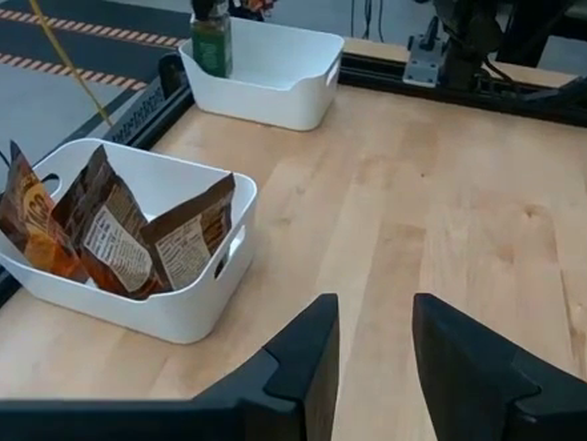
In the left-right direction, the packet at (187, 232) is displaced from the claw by 0.114 m to the left.
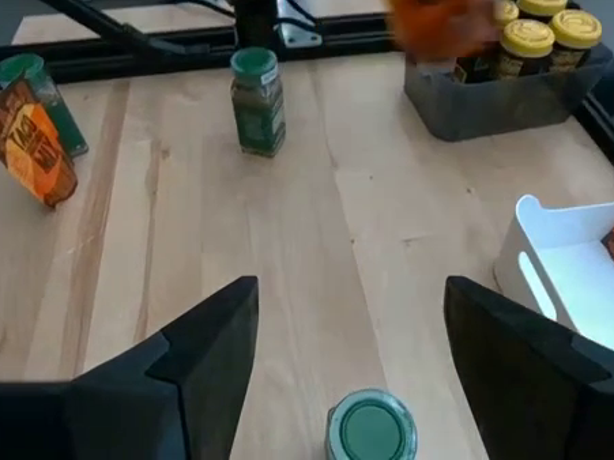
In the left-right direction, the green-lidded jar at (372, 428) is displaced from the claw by 0.021 m to the right.
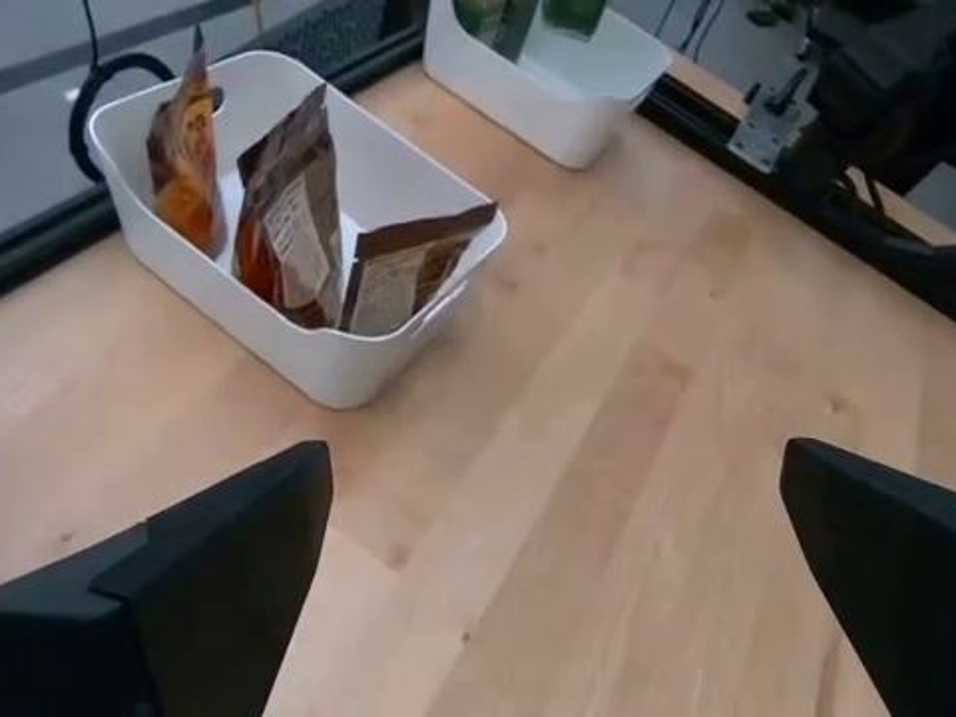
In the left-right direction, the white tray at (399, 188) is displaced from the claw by 0.069 m to the left.
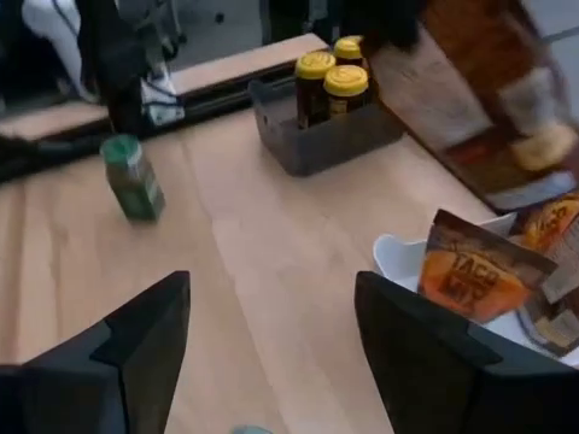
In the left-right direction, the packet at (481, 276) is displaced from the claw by 0.176 m to the right.
